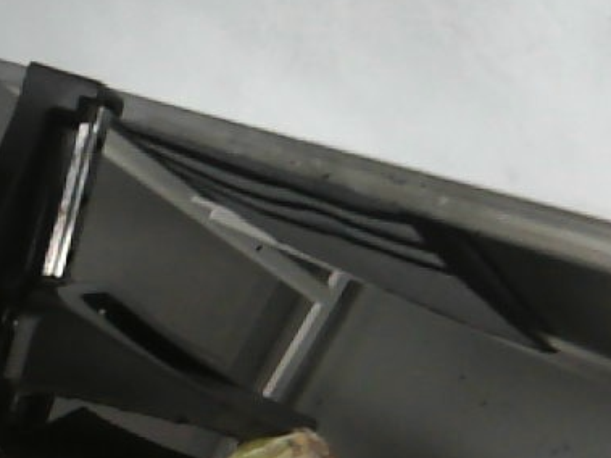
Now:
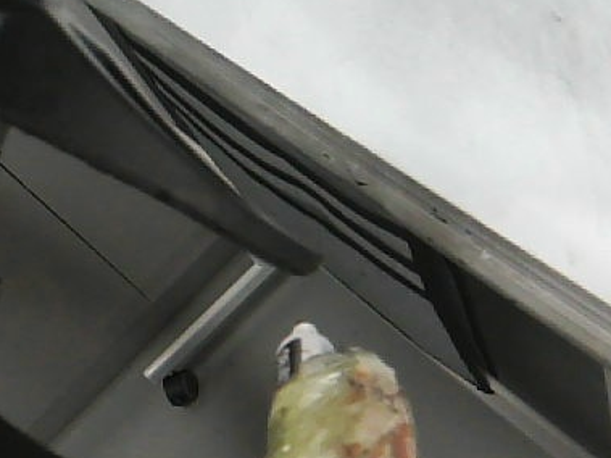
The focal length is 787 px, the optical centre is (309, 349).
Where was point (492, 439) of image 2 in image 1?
[592, 405]
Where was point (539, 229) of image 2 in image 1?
[478, 162]
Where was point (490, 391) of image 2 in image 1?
[553, 349]
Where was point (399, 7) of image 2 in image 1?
[305, 12]
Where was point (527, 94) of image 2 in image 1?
[427, 46]
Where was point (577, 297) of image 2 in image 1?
[528, 210]
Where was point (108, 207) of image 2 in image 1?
[167, 289]
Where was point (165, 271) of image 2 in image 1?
[236, 334]
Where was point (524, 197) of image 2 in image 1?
[457, 137]
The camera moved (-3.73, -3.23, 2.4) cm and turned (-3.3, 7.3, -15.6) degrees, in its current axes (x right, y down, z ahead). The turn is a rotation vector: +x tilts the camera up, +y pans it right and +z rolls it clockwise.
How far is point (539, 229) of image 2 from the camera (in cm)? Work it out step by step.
Same point in image 1: (478, 162)
Lens distortion: small
With the camera's turn undone = (478, 162) rotated by (3.3, -7.3, 15.6) degrees = (428, 158)
Disparity in x = 428 - 539 = -111 px
Pixels from centre = 428 - 309 = 119 px
Depth = (focal length · move right - pixels from centre · move ahead) / disparity = (787 · (-3.73) - 119 · 2.4) / (-111) = (-2935.51 - 285.6) / (-111) = -3221.11 / (-111) = 29.0 cm
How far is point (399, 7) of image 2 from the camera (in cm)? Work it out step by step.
Same point in image 1: (305, 12)
Lens distortion: small
With the camera's turn undone = (305, 12) rotated by (3.3, -7.3, 15.6) degrees = (304, -45)
Disparity in x = 304 - 399 = -95 px
Pixels from centre = 304 - 309 = -5 px
Depth = (focal length · move right - pixels from centre · move ahead) / disparity = (787 · (-3.73) - (-5) · 2.4) / (-95) = (-2935.51 - (-12)) / (-95) = -2923.51 / (-95) = 30.8 cm
